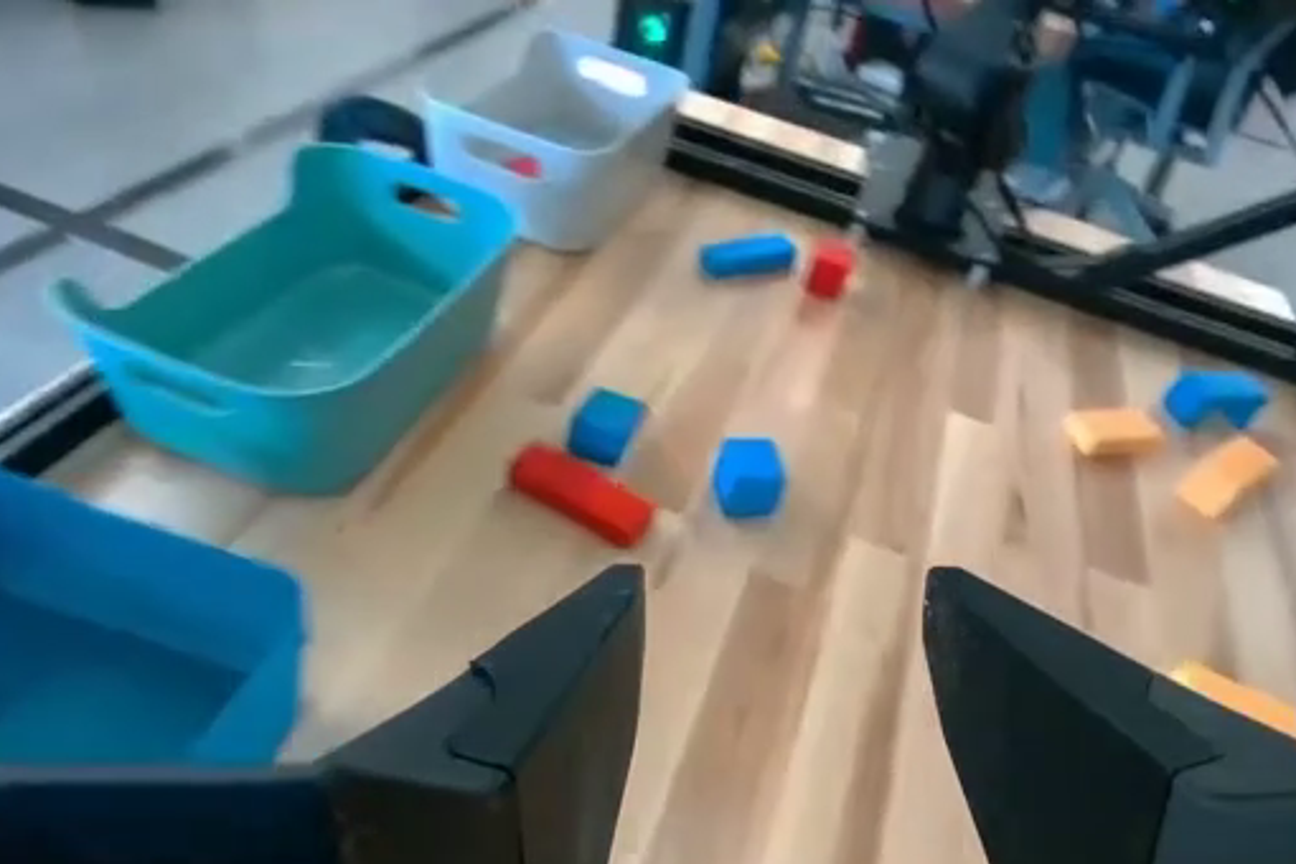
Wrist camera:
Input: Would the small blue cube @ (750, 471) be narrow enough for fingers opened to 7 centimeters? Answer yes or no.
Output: Yes
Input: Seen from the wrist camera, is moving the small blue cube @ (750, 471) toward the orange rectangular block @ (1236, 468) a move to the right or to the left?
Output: right
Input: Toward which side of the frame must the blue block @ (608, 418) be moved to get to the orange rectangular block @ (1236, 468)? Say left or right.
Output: right
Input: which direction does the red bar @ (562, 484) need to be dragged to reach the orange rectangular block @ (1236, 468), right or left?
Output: right
